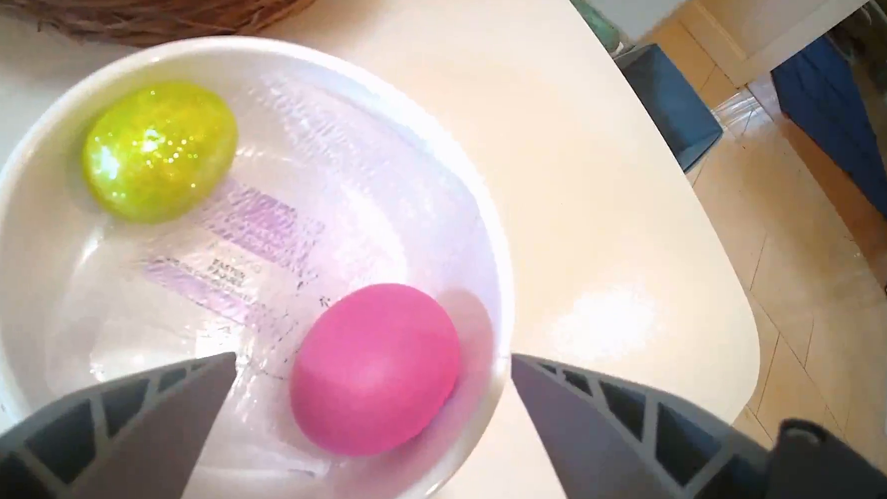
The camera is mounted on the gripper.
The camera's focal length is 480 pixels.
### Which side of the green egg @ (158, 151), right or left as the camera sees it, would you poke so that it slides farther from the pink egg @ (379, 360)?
right

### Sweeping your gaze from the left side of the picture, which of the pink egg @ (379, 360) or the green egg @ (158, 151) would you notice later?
the pink egg

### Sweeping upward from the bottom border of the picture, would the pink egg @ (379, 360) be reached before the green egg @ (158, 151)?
yes

